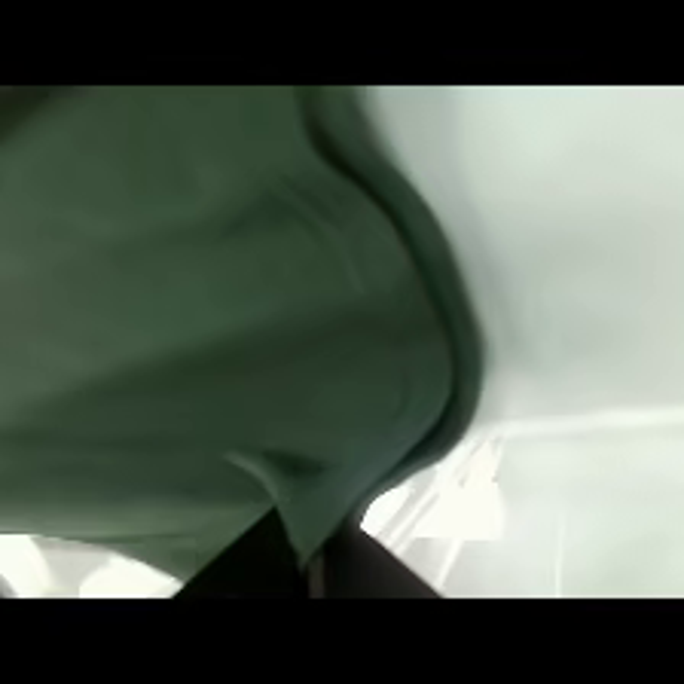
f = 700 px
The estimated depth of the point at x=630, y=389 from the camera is fifteen centimetres.
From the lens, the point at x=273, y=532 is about sixteen centimetres away.
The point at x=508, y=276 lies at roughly sixteen centimetres from the camera.
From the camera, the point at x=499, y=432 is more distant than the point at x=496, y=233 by three centimetres.
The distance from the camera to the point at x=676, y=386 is fifteen centimetres.
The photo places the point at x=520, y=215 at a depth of fifteen centimetres.
